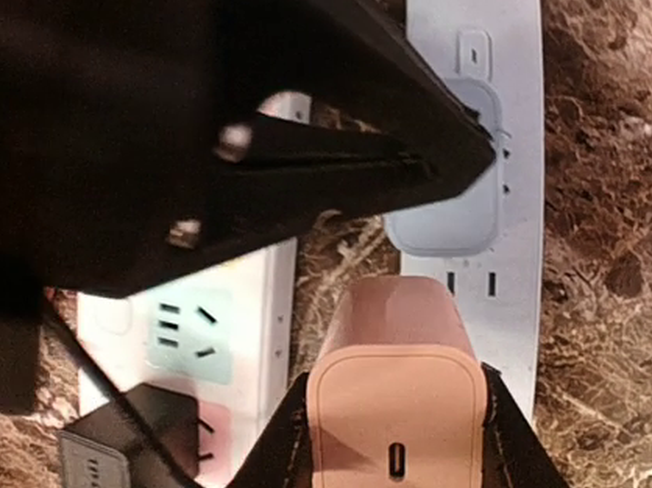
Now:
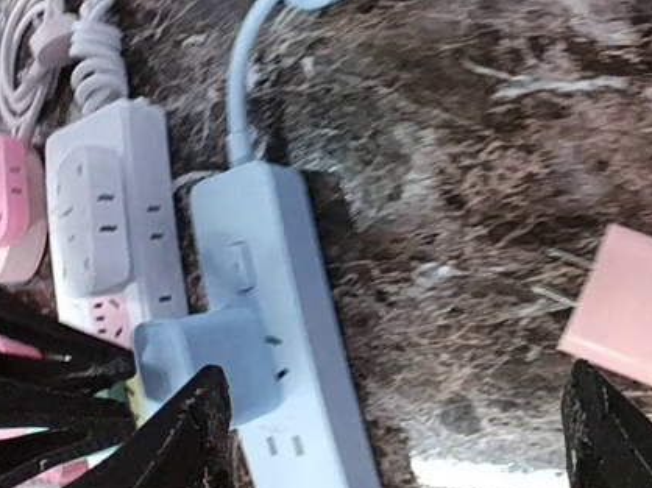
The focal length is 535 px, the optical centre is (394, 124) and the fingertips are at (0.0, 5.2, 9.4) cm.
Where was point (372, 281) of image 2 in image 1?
[576, 120]
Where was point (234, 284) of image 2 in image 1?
[465, 73]
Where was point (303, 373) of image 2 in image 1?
[530, 195]
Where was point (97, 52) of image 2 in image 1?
out of view
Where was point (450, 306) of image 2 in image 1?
[644, 164]
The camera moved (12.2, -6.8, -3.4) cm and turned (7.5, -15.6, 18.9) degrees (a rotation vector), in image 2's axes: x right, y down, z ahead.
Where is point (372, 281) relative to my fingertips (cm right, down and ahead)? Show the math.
In image 1: (576, 120)
Lens distortion: small
Corrected for the turn = (576, 120) rotated by (-7.5, 15.6, -18.9) degrees = (756, 100)
Parallax in x = 756 - 372 = 384 px
Pixels from centre = 756 - 394 = 362 px
Depth = (focal length × move right - pixels from centre × move ahead) / parallax = (535 × 12.2 - 362 × (-3.4)) / 384 = (6527 - (-1230.8)) / 384 = 7757.8 / 384 = 20.2 cm
Right of the camera ≈ -0.9 cm
Down from the camera ≈ 6.1 cm
Offset = (right, down, depth) - fingertips = (-0.9, 6.1, 20.2) - (0.0, 5.2, 9.4) = (-0.9, 0.9, 10.8) cm
Between the fingers? no
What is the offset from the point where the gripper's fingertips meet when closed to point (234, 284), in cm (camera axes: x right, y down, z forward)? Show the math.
In image 1: (465, 73)
Lens distortion: significant, but it mostly cancels in the depth
Corrected for the turn = (465, 73) rotated by (-7.5, 15.6, -18.9) degrees = (608, 95)
Parallax in x = 608 - 234 = 374 px
Pixels from centre = 608 - 394 = 214 px
Depth = (focal length × move right - pixels from centre × move ahead) / parallax = (535 × 12.2 - 214 × (-3.4)) / 374 = (6527 - (-727.6)) / 374 = 7254.6 / 374 = 19.4 cm
Right of the camera ≈ -6.2 cm
Down from the camera ≈ 6.2 cm
Offset = (right, down, depth) - fingertips = (-6.2, 6.2, 19.4) - (0.0, 5.2, 9.4) = (-6.2, 1.0, 10.0) cm
Between the fingers? no
